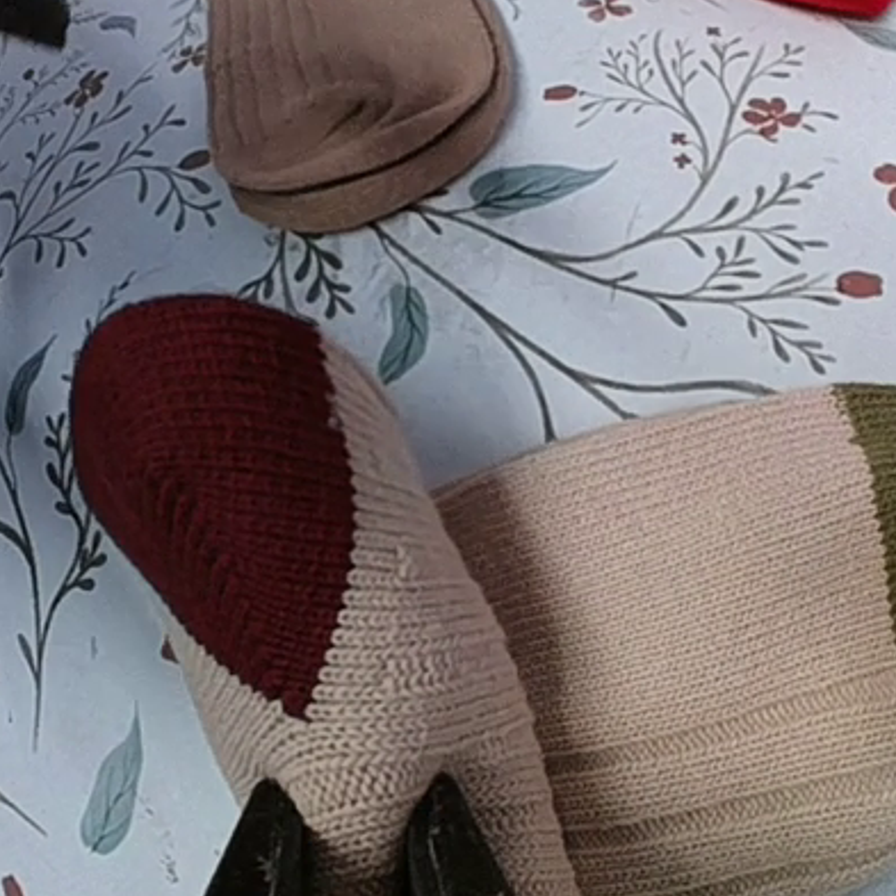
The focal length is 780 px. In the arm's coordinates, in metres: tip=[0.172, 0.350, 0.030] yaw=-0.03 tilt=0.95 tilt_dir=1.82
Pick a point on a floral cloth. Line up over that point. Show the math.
Floral cloth: at (737, 199)
Spot straight below the gripper: (357, 809)
Error right in the picture ≈ 0.075 m
Error up in the picture ≈ 0.104 m
Picture right, in the arm's axes = (cos(yaw), sin(yaw)) = (cos(-0.03), sin(-0.03)) = (1.000, -0.030)
Picture up, in the arm's axes = (-sin(yaw), cos(yaw)) = (0.030, 1.000)
Move = error right × picture right + error up × picture up = 0.075 × (1.000, -0.030) + 0.104 × (0.030, 1.000) = (0.078, 0.102) m
Target = tip + move = (0.172, 0.350) + (0.078, 0.102) = (0.250, 0.452) m
Distance to move = √(0.078² + 0.102²) = 0.128 m
Already lined up (within 0.02 m)? 0.128 ≥ 0.02, so no
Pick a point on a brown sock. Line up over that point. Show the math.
Brown sock: at (347, 64)
Spot straight below the gripper: (357, 809)
Error right in the picture ≈ -0.005 m
Error up in the picture ≈ 0.169 m
Picture right, in the arm's axes = (cos(yaw), sin(yaw)) = (cos(-0.03), sin(-0.03)) = (1.000, -0.030)
Picture up, in the arm's axes = (-sin(yaw), cos(yaw)) = (0.030, 1.000)
Move = error right × picture right + error up × picture up = -0.005 × (1.000, -0.030) + 0.169 × (0.030, 1.000) = (0.000, 0.169) m
Target = tip + move = (0.172, 0.350) + (0.000, 0.169) = (0.172, 0.519) m
Distance to move = √(0.000² + 0.169²) = 0.169 m
Already lined up (within 0.02 m)? 0.169 ≥ 0.02, so no
